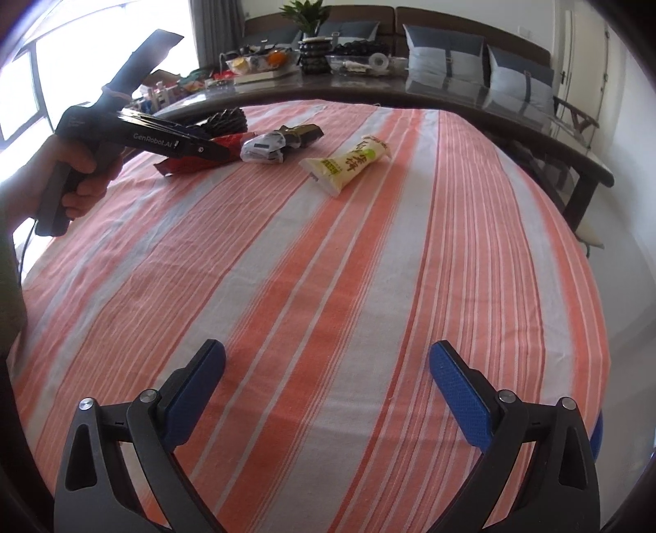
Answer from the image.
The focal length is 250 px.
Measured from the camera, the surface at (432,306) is 12.9 cm away.
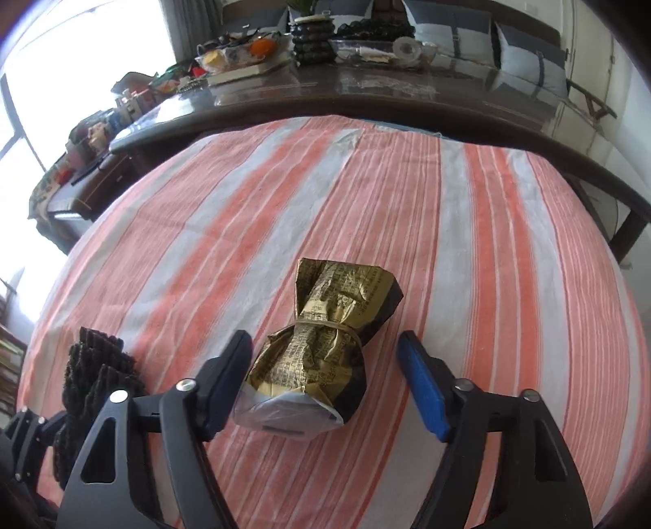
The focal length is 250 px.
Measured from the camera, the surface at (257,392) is 8.3 cm away.
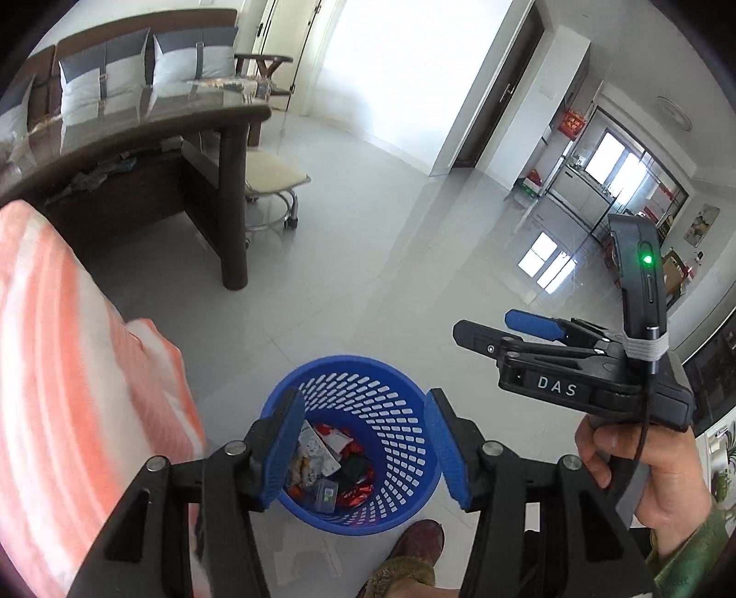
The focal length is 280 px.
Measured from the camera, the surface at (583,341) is 17.6 cm away.
